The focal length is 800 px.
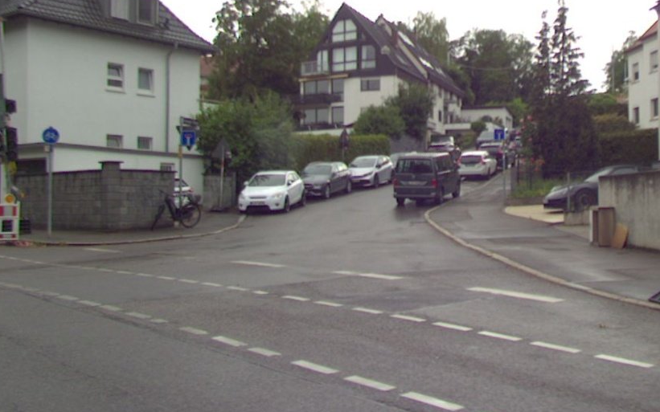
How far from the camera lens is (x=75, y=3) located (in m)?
33.3

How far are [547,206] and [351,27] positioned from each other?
52766mm

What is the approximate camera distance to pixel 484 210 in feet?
98.8

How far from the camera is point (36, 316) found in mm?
9764

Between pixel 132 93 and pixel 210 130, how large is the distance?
4538mm

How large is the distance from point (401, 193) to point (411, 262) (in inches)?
668

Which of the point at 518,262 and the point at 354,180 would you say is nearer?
the point at 518,262

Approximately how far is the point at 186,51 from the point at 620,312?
3044cm

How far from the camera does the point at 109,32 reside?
3341 centimetres

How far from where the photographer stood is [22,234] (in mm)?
24205

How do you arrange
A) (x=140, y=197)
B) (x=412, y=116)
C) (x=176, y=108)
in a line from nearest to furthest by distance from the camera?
(x=140, y=197) → (x=176, y=108) → (x=412, y=116)

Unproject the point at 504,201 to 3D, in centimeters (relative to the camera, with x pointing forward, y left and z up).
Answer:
(3045, -676, 19)

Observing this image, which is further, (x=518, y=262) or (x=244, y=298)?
(x=518, y=262)

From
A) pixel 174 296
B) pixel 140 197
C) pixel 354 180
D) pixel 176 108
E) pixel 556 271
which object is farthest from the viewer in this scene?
pixel 354 180

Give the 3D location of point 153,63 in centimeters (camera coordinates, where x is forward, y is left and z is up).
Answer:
(3557, 744, 600)

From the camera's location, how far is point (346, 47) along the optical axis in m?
74.6

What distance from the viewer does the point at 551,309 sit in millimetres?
8913

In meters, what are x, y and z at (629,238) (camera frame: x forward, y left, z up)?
(15.62, -6.04, -0.64)

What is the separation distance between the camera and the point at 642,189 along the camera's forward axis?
48.9 feet

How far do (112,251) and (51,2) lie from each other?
16609 mm

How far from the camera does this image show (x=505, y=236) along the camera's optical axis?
20.2 metres

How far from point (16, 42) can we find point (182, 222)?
41.0 ft

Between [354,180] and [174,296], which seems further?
[354,180]
